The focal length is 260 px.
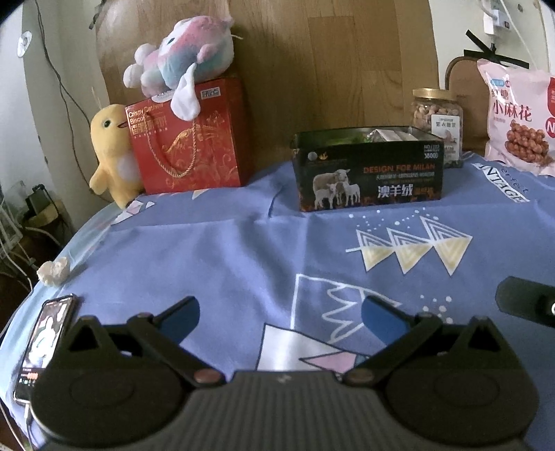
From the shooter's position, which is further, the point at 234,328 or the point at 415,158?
the point at 415,158

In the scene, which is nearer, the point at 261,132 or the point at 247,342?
the point at 247,342

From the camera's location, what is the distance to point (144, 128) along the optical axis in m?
0.39

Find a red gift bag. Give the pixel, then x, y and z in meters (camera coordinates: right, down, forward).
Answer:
(187,138), at (-0.163, -0.168, 0.393)

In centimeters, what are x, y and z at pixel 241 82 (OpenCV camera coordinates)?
(-8.5, -30.9, 44.1)

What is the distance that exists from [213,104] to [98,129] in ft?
0.82

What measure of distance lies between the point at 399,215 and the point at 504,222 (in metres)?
0.15

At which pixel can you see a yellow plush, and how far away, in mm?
(113, 152), 400 mm

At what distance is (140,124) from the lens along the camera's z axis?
1.249 feet

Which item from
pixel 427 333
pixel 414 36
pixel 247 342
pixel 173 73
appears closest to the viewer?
pixel 427 333

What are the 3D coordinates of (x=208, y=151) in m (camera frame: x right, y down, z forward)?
(-0.127, -0.145, 0.404)

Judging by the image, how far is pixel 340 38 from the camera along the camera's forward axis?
1.216 feet

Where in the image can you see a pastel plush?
[180,56]

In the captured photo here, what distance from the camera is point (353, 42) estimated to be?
0.37 meters

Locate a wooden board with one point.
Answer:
(330, 69)

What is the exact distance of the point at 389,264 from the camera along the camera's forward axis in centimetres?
22.5

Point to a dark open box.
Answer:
(369, 171)

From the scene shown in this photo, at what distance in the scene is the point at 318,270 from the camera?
0.768ft

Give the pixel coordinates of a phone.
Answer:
[45, 343]

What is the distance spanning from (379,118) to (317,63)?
16.7 cm

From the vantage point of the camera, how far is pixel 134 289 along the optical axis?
0.25 metres

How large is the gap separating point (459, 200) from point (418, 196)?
0.07m

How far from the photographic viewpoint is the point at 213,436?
3.8 centimetres
